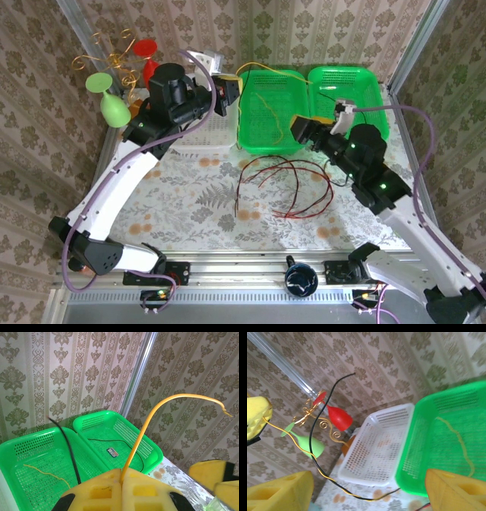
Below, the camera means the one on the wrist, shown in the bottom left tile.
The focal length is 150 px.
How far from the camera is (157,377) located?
747mm

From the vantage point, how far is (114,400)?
32.95 inches

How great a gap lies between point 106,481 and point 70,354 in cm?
51.6

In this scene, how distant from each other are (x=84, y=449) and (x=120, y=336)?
469 millimetres

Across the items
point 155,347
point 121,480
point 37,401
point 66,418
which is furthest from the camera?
point 155,347

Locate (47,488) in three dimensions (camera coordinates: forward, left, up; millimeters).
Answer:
(490, 237, -218)

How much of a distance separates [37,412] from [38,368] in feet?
0.524

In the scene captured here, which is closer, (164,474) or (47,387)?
(47,387)

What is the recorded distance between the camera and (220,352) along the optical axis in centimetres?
55.3

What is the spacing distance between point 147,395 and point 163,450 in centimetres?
31.9

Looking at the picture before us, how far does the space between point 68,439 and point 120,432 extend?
28.4 centimetres

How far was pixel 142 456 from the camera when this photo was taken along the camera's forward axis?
70.7 centimetres

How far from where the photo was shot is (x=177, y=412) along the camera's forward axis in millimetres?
728

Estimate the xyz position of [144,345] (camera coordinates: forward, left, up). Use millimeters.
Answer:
(716, -119, 362)

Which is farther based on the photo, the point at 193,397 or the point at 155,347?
the point at 155,347

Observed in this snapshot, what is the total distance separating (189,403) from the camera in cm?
67.8

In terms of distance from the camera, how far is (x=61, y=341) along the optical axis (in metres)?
0.452

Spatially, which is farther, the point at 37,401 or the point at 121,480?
the point at 37,401

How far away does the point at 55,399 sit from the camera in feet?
1.830

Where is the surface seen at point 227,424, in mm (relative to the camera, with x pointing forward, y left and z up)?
(600, -435, -13)

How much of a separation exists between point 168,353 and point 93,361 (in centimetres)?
35.0

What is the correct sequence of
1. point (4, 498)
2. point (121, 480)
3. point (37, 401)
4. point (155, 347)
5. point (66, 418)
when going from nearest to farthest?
point (121, 480) → point (4, 498) → point (37, 401) → point (66, 418) → point (155, 347)

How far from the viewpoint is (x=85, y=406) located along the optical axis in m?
0.698
